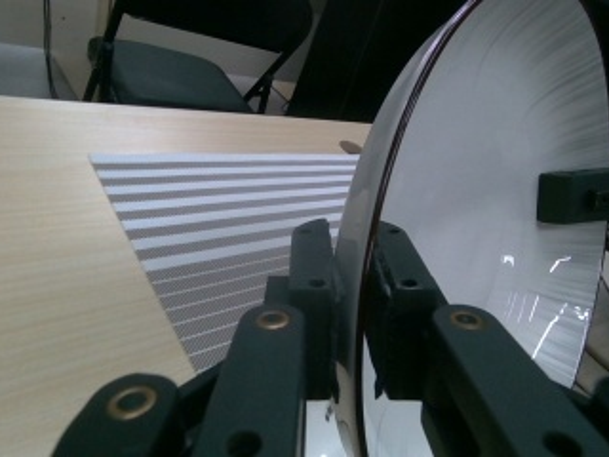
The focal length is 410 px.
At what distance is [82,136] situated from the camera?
39.6 cm

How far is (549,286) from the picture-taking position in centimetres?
19.1

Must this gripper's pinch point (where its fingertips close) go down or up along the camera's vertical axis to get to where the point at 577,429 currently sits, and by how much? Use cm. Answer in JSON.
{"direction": "down", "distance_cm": 1.7}

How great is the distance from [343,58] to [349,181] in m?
1.194

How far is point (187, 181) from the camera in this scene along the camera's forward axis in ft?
1.333

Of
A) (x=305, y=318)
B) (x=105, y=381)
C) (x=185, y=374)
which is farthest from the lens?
(x=185, y=374)

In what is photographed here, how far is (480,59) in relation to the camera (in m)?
0.133

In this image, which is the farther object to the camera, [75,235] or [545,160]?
[75,235]

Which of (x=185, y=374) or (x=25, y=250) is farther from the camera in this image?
(x=25, y=250)

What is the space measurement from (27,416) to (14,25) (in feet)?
4.856

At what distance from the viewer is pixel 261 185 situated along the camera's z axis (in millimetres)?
454

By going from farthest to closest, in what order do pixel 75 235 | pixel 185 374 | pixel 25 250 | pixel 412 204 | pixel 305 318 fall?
pixel 75 235
pixel 25 250
pixel 185 374
pixel 412 204
pixel 305 318

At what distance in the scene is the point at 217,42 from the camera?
5.400ft

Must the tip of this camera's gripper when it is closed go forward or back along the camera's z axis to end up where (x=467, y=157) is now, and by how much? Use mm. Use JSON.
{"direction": "forward", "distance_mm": 44}

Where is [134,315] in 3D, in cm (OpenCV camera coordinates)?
(-11.3, 5.8, 27.4)

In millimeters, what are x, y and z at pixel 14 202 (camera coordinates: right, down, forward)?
(-215, -19, 304)

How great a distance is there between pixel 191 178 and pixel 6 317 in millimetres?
211

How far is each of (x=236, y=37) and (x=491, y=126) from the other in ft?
3.090

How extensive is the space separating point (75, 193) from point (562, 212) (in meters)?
0.339

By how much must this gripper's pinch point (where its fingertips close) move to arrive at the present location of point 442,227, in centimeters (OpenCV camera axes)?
(4.4, -0.7, 5.2)

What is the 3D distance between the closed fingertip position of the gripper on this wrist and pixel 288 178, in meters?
0.385

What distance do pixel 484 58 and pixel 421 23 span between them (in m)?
1.594

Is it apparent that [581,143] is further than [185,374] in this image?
No

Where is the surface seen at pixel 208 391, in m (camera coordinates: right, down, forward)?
(-0.015, 0.026, 0.066)

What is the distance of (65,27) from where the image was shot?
133.0 centimetres

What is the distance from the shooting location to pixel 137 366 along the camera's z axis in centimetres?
24.9

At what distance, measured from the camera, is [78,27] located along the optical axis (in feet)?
4.392
